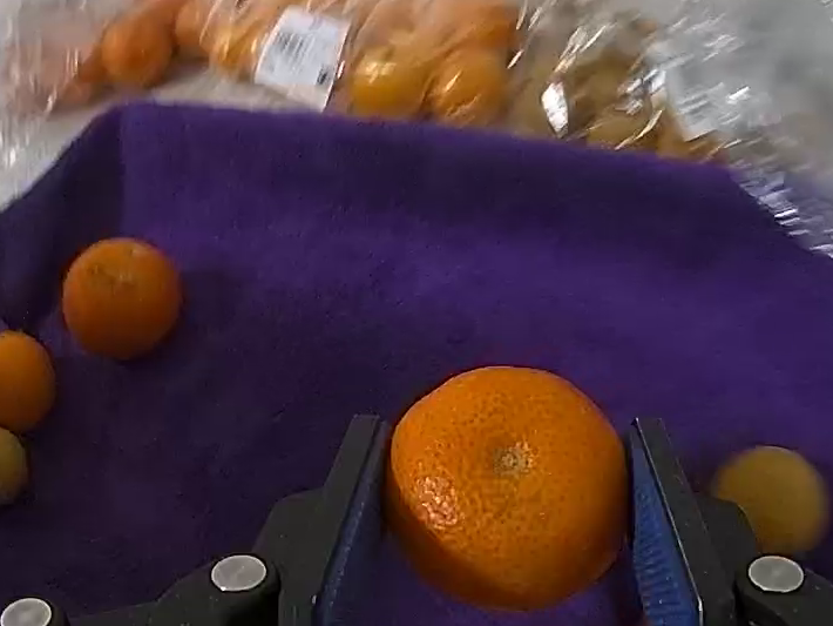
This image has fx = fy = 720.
1. Answer right or left: where is the purple towel near (x=352, y=261) relative to the oval orange fruit near (x=508, y=489) in the photo? Answer in JSON.
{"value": "left"}
2. Tell me whether the oval orange fruit near (x=508, y=489) has to head closer to the camera or farther from the camera to reach the purple towel near (x=352, y=261). Answer in JSON.
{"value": "farther"}
3. Does the oval orange fruit near (x=508, y=489) come in wider than 2 cm? Answer in JSON.
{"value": true}
